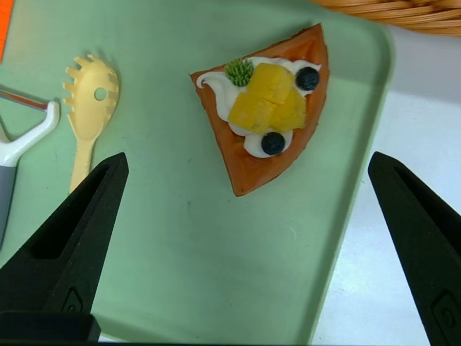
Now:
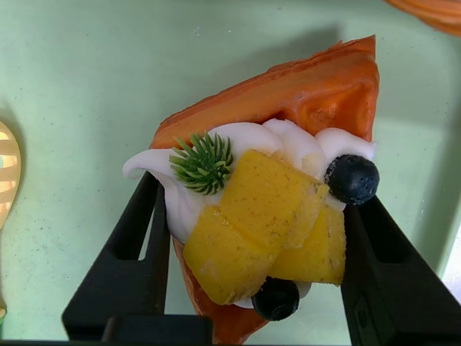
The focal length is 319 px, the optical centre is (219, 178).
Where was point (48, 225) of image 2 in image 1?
[128, 135]
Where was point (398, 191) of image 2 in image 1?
[344, 121]
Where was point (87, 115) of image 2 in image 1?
[160, 68]
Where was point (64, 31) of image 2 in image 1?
[151, 19]
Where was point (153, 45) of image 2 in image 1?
[203, 29]
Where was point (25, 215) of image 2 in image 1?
[114, 128]
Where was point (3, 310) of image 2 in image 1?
hidden
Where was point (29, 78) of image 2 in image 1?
[126, 45]
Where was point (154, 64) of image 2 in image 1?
[203, 40]
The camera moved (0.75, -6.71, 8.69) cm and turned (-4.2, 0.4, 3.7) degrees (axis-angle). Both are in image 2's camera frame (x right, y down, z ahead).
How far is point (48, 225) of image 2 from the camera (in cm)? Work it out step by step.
Same point in image 1: (128, 135)
Lens distortion: small
With the camera's turn undone = (128, 135) rotated by (4.2, -0.4, -3.7) degrees = (121, 117)
Parallax in y = 117 - 225 = -108 px
Pixels from centre = 117 - 178 = -61 px
Depth = (focal length * move down - pixels from centre * move ahead) / parallax = (319 * (-6.71) - (-61) * 8.69) / (-108) = (-2140.49 - (-530.09)) / (-108) = -1610.4 / (-108) = 14.9 cm
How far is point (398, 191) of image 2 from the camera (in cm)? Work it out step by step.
Same point in image 1: (344, 121)
Lens distortion: small
With the camera's turn undone = (344, 121) rotated by (4.2, -0.4, -3.7) degrees = (339, 89)
Parallax in y = 89 - 191 = -102 px
Pixels from centre = 89 - 178 = -89 px
Depth = (focal length * move down - pixels from centre * move ahead) / parallax = (319 * (-6.71) - (-89) * 8.69) / (-102) = (-2140.49 - (-773.41)) / (-102) = -1367.08 / (-102) = 13.4 cm
